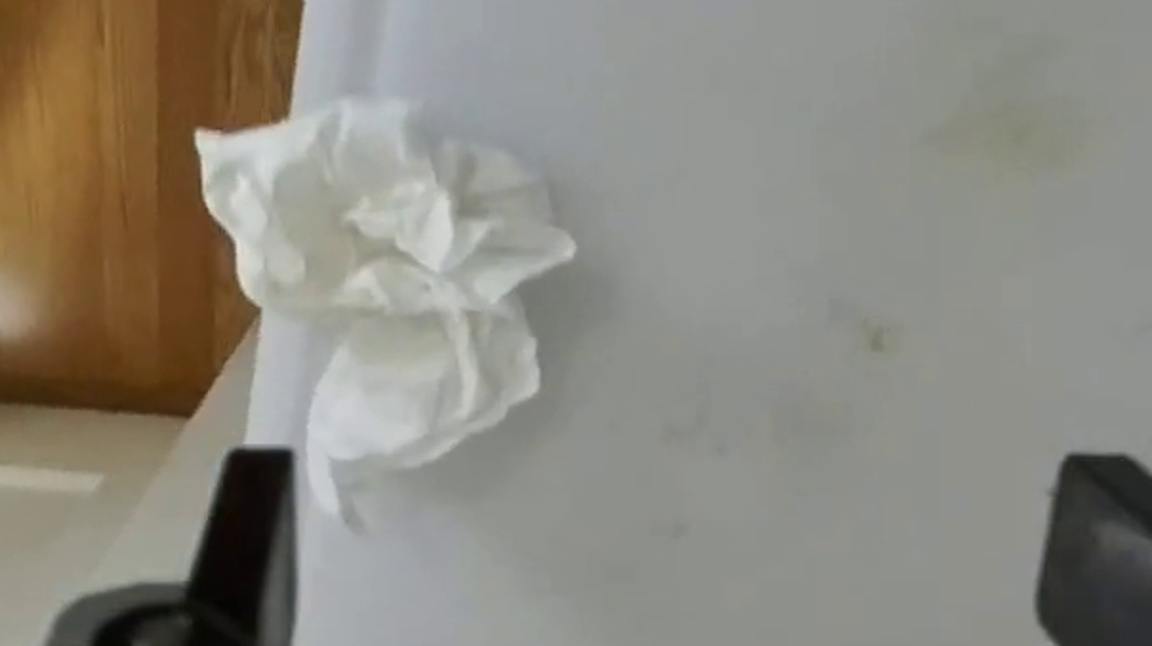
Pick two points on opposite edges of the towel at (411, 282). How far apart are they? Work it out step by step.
True size ≈ 9.7 cm
Opposite edges: (343, 100), (470, 438)
Size in the image = √((470 - 343)² + (438 - 100)²) = 361 px
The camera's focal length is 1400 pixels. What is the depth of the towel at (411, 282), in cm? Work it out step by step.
Distance from the camera = focal length · true size / size in the image = 1400 · 9.7 / 361 = 37.6 cm
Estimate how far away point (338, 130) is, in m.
0.36
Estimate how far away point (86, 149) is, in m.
1.44
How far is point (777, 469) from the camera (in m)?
0.38
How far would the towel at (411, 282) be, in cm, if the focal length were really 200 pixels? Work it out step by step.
Distance from the camera = focal length · true size / size in the image = 200 · 9.7 / 361 = 5.4 cm
